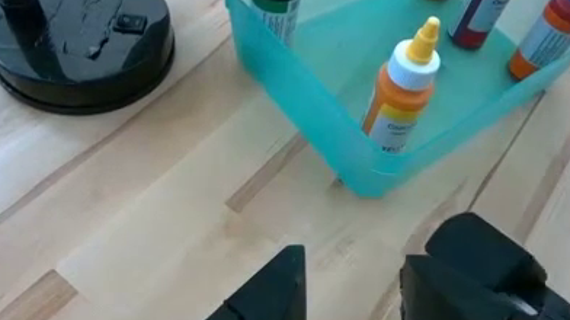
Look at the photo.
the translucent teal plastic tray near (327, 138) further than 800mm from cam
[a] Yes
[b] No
b

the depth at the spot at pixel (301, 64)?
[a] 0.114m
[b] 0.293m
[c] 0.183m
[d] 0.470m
b

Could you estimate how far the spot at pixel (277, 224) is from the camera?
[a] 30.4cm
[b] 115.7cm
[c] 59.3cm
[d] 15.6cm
a

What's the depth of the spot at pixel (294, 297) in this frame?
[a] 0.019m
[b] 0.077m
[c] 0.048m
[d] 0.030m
b

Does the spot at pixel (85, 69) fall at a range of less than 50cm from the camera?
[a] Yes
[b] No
a

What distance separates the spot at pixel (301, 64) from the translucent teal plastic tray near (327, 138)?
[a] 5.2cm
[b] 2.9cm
a

